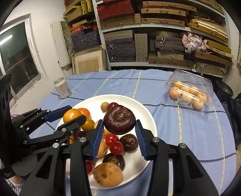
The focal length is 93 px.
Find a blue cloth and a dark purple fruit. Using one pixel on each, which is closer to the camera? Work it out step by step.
Blue cloth: pixel (188, 123), depth ≈ 19.6 cm
Dark purple fruit: pixel (119, 119), depth ≈ 11.6 cm
Depths: 11.6 < 19.6
Closer to the camera: dark purple fruit
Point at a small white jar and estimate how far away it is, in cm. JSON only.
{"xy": [62, 89], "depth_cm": 36.6}
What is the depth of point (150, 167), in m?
0.141
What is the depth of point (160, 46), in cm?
90.7
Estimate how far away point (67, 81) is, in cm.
54.3
